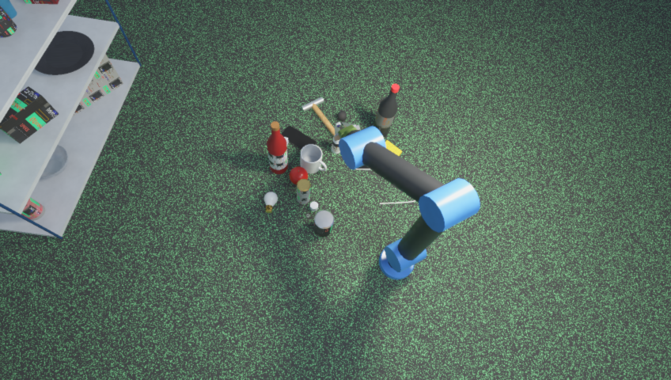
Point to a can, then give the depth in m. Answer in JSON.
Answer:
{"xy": [303, 191], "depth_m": 1.391}

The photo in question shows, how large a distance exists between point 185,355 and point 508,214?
4.479 feet

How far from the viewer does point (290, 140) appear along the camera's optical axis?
162.4 centimetres

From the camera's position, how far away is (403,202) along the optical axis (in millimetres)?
1552

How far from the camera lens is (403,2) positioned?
2.101 metres

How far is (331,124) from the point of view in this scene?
166.3 cm

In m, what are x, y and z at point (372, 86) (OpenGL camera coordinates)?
(0.181, 0.507, -1.812)

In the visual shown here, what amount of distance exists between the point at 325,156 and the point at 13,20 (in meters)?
1.150

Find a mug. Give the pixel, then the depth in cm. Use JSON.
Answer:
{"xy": [312, 156], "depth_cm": 160.5}

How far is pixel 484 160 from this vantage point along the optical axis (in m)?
1.688

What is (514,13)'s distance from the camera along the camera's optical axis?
2.155 m

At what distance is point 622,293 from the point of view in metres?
1.474

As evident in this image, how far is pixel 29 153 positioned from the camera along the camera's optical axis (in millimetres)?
1232

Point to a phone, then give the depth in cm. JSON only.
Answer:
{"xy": [297, 138], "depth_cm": 163.3}

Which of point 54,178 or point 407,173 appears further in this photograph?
point 54,178

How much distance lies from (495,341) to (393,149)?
2.794 feet

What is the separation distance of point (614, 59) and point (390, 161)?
1.870 m

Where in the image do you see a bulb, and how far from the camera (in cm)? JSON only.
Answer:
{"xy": [270, 201], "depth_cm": 145.1}

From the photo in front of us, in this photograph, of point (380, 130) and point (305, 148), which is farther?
point (380, 130)

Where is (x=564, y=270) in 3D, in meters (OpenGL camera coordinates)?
(0.928, -0.325, -1.493)
